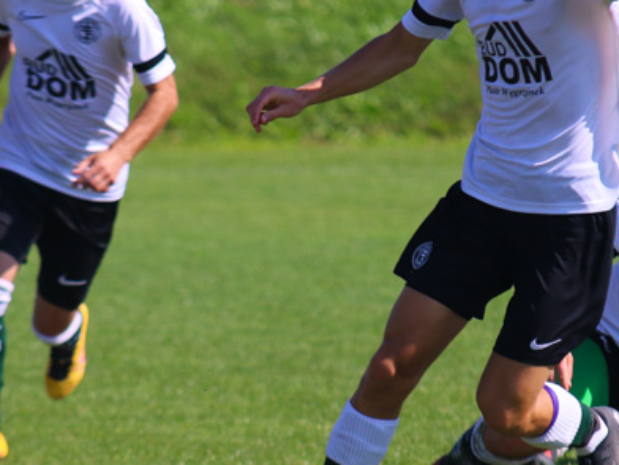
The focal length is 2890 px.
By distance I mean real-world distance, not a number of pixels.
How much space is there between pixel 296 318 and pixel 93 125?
4.62 metres

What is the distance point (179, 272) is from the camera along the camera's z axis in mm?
21240

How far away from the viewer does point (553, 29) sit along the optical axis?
8461 mm

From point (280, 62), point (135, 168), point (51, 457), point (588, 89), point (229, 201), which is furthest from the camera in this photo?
point (280, 62)

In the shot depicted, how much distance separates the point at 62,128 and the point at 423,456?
2691mm

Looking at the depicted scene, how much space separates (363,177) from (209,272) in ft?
33.0

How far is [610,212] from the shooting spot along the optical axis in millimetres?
8800

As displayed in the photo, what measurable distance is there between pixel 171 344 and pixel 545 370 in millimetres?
8138

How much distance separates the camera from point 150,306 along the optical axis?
19.0 metres

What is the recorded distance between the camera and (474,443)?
383 inches

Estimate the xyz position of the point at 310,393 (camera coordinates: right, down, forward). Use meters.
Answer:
(0.00, 0.79, 14.22)

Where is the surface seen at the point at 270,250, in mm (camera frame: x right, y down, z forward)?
(-306, 144, 22919)

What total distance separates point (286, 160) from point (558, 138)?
26464 millimetres

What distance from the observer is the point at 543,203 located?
860 cm

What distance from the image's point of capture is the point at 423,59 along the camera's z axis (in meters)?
40.2

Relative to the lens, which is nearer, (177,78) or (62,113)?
(62,113)

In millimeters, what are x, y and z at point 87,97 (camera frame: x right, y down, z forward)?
(-1019, -621, 13311)

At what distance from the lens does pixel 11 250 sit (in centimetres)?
1296

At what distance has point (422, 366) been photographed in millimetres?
8690

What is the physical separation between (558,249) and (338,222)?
1677 centimetres

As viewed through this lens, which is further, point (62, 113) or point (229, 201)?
point (229, 201)

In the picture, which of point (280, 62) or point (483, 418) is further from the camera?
point (280, 62)

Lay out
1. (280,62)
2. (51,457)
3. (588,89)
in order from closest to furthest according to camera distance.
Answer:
(588,89) → (51,457) → (280,62)
